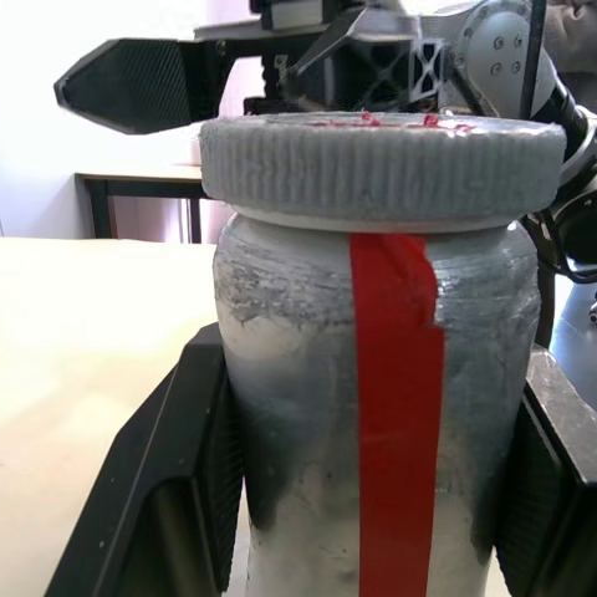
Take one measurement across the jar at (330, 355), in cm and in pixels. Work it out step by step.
True size ≈ 4.2 cm
Edges: (225, 355), (527, 355)
Apparent size = 527 - 225 = 302 px
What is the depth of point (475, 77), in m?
0.238
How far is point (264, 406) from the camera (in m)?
0.067
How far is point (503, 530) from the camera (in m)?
0.073
